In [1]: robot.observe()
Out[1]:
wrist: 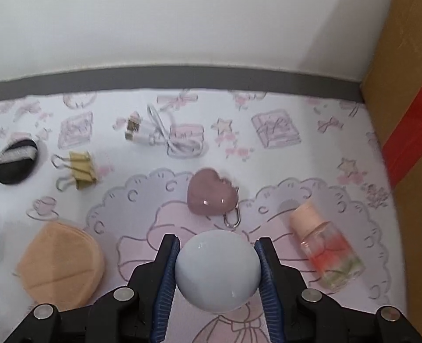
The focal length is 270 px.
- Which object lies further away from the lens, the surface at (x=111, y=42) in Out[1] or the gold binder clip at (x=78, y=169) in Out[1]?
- the surface at (x=111, y=42) in Out[1]
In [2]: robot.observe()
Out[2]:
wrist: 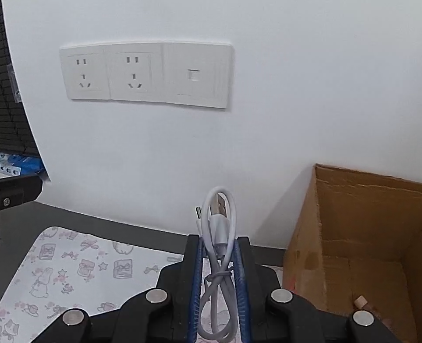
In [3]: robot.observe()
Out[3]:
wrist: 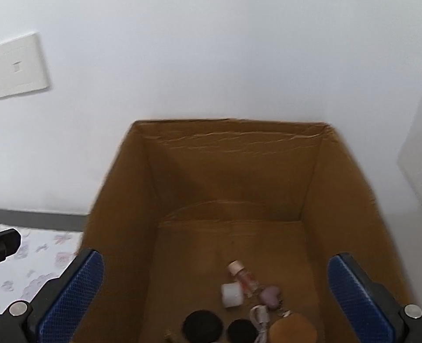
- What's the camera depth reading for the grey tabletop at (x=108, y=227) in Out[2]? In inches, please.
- around 21.9 inches
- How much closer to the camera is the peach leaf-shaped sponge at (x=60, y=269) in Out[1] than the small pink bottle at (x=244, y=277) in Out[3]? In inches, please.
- 9.9 inches
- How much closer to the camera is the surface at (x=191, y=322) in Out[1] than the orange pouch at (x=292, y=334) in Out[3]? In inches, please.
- 7.3 inches
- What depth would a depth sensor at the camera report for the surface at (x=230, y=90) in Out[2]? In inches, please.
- around 13.9 inches
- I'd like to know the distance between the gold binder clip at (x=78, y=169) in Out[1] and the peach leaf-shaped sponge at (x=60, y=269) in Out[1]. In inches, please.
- around 3.3 inches
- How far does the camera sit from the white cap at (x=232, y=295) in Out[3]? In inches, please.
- around 14.9 inches
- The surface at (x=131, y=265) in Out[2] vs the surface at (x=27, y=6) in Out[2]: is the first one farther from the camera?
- yes
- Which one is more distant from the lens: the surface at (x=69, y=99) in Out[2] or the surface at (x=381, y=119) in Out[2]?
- the surface at (x=69, y=99) in Out[2]
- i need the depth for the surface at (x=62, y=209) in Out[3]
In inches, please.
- around 20.3 inches
